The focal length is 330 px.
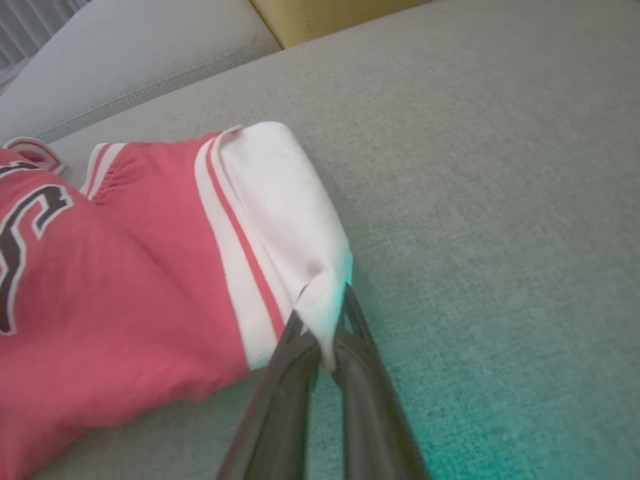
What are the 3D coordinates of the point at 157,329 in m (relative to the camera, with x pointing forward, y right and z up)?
(0.111, -0.056, -0.031)

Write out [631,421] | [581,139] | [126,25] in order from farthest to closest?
[126,25], [581,139], [631,421]

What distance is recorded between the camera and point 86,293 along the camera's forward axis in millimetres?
118

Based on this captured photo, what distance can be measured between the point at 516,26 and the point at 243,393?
31.2cm

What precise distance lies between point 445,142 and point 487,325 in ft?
0.335

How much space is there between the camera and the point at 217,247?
13.8 centimetres

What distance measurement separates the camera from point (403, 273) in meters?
0.130

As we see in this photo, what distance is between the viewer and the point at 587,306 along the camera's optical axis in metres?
0.107

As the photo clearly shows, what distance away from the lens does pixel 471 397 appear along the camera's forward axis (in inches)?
3.86

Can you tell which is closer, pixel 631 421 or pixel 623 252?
pixel 631 421

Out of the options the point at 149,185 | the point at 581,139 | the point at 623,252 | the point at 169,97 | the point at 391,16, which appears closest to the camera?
the point at 623,252

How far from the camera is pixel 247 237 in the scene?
0.135 metres

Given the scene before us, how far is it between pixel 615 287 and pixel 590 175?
0.058 meters

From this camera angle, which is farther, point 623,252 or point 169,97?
point 169,97

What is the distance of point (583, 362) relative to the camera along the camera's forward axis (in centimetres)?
9.7

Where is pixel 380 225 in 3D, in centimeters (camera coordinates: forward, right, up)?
(14.7, 2.7, 0.7)

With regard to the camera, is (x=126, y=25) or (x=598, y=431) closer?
(x=598, y=431)

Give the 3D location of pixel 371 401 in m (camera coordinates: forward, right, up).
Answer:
(0.060, 0.010, -0.031)

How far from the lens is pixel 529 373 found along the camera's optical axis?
0.099 meters

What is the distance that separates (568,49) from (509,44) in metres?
0.036

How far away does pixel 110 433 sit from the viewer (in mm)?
115

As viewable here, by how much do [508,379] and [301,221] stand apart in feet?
0.285

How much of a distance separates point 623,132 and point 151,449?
0.798 ft
